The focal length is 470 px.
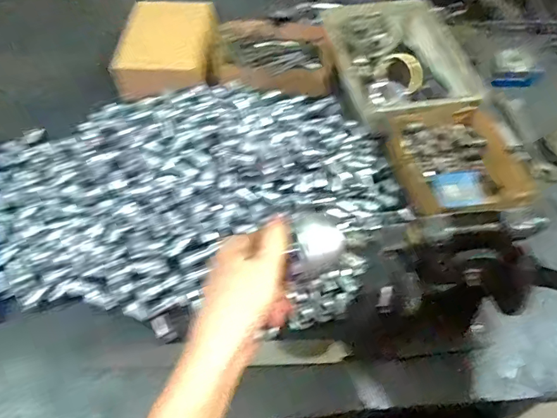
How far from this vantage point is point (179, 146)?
55.8 cm

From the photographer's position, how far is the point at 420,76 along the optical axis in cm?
67.8

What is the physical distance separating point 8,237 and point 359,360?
409 millimetres

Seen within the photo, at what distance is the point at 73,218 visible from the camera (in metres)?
0.54

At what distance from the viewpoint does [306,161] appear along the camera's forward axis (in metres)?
0.58

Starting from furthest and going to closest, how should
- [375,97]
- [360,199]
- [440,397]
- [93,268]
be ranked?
[375,97]
[360,199]
[93,268]
[440,397]

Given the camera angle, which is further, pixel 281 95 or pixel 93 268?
pixel 281 95

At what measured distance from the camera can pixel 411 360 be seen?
1.568 ft

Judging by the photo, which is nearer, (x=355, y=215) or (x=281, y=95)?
(x=355, y=215)

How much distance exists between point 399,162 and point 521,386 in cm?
29.8

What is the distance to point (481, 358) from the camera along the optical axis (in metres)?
0.48

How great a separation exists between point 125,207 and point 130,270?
0.231 feet

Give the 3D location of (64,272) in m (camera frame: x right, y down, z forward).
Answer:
(-0.228, 0.068, 0.515)

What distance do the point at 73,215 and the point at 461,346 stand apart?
0.45 m

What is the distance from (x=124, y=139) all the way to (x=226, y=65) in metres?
0.21

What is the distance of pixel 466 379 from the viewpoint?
1.548 ft

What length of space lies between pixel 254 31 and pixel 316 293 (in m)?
0.47

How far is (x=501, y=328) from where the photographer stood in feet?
1.57

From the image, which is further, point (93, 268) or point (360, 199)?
point (360, 199)

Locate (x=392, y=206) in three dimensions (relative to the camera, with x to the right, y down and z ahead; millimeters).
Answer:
(142, -3, 579)

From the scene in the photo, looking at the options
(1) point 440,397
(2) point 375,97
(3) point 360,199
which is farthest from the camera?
(2) point 375,97

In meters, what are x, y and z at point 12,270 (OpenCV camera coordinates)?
(-0.281, 0.065, 0.515)

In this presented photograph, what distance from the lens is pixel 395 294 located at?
49.6 centimetres
